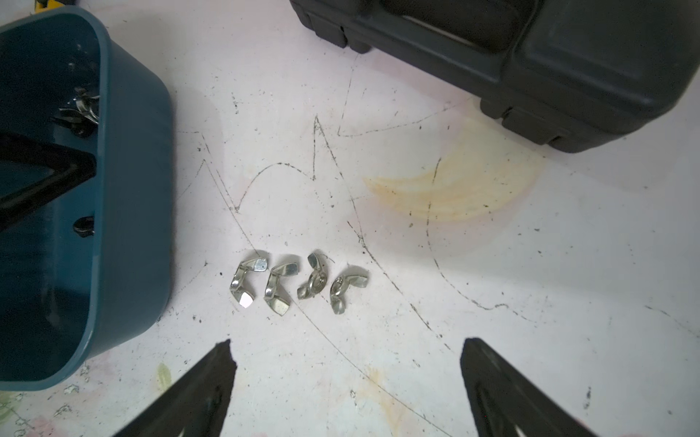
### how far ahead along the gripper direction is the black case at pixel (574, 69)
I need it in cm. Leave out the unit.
6.7

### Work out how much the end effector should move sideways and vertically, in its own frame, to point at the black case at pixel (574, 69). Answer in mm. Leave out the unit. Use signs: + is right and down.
(104, -93)

